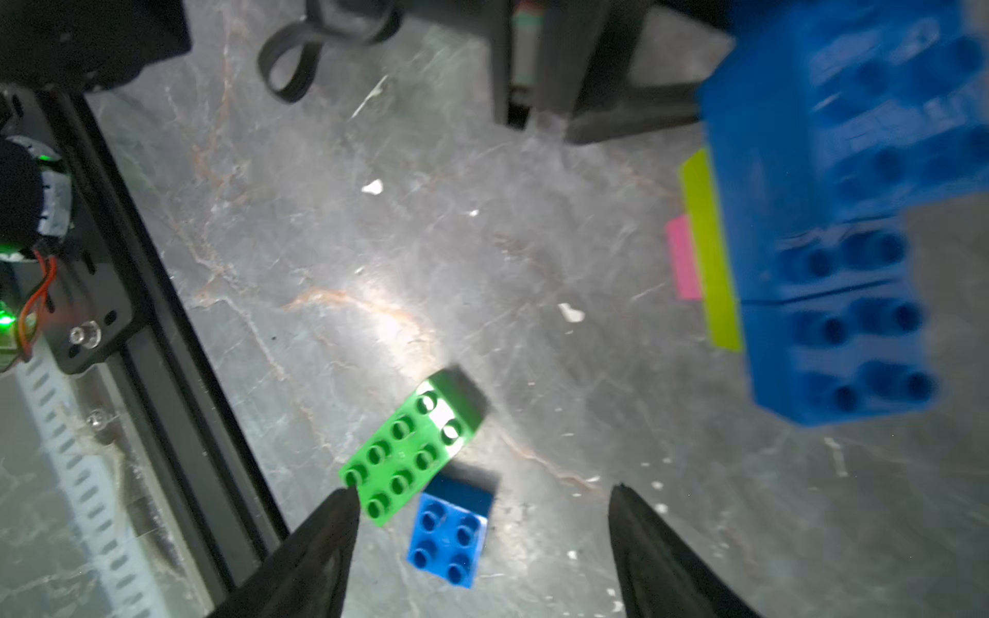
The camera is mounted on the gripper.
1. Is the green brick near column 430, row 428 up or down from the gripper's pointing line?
down
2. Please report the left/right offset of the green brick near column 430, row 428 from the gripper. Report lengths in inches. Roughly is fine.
left: 1
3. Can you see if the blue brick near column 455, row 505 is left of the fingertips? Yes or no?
Yes.
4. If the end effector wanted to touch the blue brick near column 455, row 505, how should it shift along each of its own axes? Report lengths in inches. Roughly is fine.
left: 1, down: 2 and forward: 2
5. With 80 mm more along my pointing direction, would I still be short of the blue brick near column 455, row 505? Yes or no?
No.
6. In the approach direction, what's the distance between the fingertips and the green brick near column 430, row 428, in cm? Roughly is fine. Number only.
5
